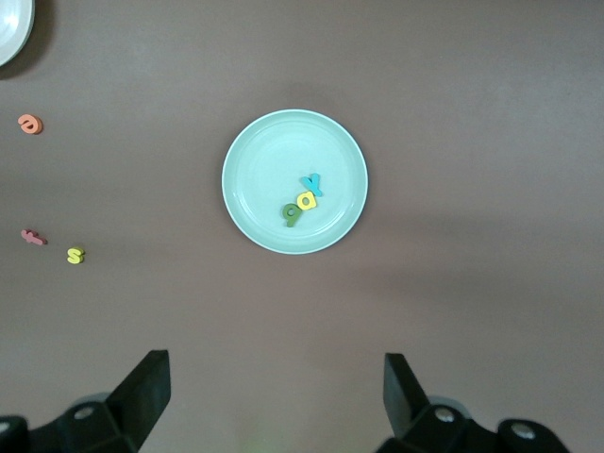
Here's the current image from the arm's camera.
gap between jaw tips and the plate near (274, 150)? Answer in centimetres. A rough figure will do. 38 centimetres.
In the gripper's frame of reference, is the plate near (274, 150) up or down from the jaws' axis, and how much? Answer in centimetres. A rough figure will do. Up by 13 centimetres.
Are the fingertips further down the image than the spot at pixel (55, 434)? No.
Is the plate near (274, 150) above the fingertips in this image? Yes.
